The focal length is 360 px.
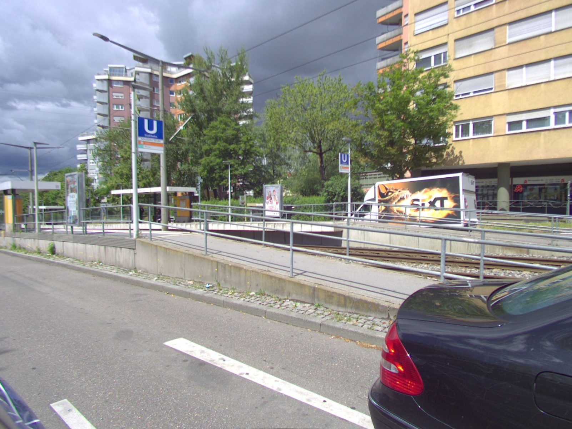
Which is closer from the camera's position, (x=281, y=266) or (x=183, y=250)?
(x=281, y=266)

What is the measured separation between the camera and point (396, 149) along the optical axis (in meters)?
22.3

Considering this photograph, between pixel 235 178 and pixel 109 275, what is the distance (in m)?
43.8

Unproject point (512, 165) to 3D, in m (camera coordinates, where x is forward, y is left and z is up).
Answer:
(25.53, -16.22, 3.41)

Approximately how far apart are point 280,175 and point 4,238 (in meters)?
47.2

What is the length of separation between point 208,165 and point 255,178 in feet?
21.9

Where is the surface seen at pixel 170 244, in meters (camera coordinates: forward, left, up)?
(8.63, 2.80, -0.71)

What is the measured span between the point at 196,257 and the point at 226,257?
0.66 metres

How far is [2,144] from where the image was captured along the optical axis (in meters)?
37.7

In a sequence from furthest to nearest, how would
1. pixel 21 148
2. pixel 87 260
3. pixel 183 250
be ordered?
pixel 21 148 → pixel 87 260 → pixel 183 250

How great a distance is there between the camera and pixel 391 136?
2310 centimetres

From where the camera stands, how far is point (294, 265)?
21.8 feet

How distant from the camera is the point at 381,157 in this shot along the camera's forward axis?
82.2 ft

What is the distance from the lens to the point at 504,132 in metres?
22.8

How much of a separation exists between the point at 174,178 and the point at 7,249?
39.3 meters

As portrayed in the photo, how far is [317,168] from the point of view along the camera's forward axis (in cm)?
4334

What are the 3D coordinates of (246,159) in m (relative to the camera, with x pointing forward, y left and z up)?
(51.27, 5.69, 7.66)

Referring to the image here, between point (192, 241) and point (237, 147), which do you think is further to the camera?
point (237, 147)

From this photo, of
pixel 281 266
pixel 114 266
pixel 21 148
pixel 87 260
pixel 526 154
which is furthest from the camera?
pixel 21 148

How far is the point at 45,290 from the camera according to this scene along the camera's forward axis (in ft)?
25.3

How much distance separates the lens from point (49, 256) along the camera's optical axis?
45.5 ft

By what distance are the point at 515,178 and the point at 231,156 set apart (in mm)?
36219
